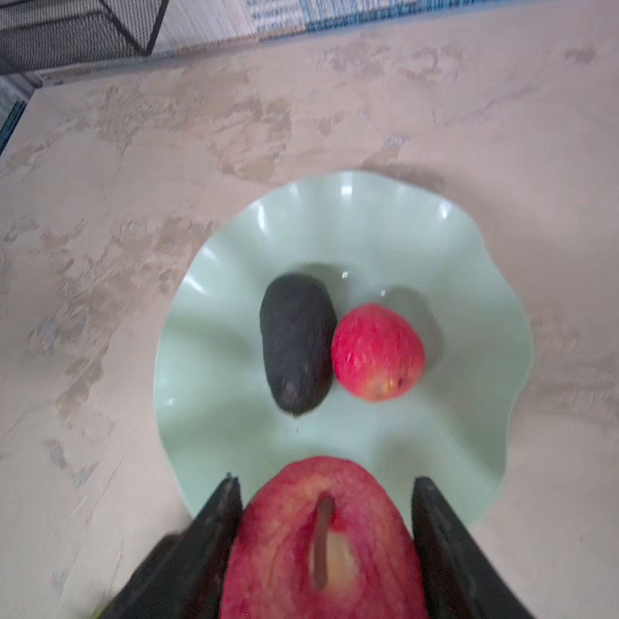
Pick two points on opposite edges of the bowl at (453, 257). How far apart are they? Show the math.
Physical size ~ 22.8 cm
Opposite edges: (160, 337), (533, 356)
Size in the image = sqrt((533 - 160)**2 + (356 - 337)**2) = 373 px
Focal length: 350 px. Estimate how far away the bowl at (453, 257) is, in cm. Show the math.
Depth = focal length * physical size / size in the image = 350 * 22.8 / 373 = 21.4 cm
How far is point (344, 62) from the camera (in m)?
0.37
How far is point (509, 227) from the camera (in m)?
0.26
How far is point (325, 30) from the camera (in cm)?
41.2
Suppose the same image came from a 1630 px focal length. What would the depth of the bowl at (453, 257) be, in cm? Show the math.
Depth = focal length * physical size / size in the image = 1630 * 22.8 / 373 = 99.6 cm
